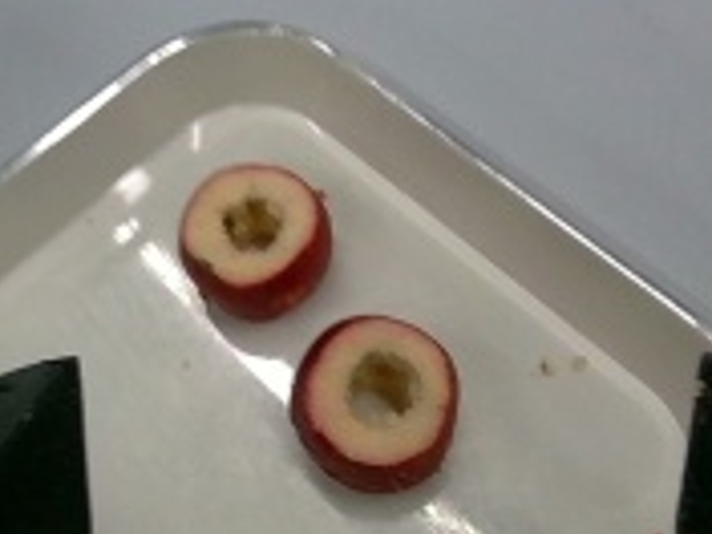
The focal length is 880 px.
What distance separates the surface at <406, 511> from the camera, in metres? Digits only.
0.157
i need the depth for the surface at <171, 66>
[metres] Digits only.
0.195
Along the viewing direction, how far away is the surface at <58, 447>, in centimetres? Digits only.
8.7
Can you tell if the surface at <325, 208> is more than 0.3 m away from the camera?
No
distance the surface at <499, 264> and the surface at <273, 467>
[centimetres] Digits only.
6.0
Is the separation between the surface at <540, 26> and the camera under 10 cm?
No
